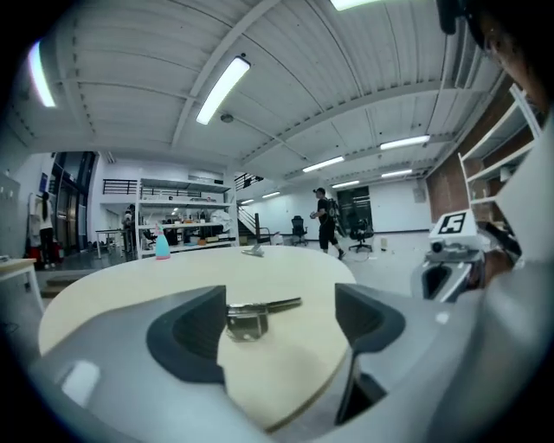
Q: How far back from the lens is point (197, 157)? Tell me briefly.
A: It's about 2.77 m away.
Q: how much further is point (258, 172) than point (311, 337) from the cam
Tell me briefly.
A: 3.77 m, approximately.
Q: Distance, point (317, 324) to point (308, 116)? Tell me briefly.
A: 2.72 m
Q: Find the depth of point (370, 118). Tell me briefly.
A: About 1.78 m.
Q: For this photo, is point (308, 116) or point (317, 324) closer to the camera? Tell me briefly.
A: Looks like point (317, 324).
